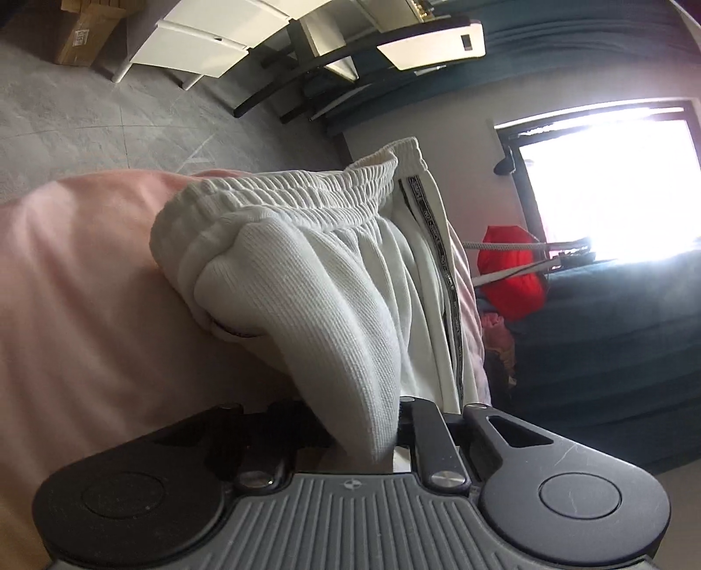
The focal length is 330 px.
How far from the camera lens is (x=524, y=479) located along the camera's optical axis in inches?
2.17

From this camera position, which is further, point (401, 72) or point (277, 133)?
point (277, 133)

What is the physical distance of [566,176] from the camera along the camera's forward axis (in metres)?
1.389

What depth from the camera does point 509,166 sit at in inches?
54.84

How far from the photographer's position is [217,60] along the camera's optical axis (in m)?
0.715

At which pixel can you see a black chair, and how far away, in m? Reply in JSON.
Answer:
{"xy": [329, 58], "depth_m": 0.838}

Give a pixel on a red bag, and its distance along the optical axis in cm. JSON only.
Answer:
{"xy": [512, 280], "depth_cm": 125.4}

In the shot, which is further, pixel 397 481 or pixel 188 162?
pixel 188 162

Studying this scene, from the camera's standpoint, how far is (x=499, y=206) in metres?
1.489

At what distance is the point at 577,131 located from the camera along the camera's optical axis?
49.76 inches

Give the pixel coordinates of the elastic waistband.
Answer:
[306,193]

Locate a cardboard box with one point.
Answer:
(83, 31)

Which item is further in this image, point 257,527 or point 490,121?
point 490,121

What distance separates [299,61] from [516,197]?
3.932 feet

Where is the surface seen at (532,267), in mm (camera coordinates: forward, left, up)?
(1129, -701, 150)

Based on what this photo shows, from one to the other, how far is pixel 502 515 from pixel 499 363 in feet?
4.519

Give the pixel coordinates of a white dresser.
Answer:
(210, 34)

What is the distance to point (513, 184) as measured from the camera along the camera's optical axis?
1433 mm

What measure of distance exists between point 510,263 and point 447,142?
739 millimetres

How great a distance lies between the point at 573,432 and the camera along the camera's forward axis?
156.6cm

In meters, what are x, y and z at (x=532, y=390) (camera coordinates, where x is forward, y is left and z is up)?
(1.621, -1.030, -0.482)

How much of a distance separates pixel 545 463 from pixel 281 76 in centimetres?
122.4
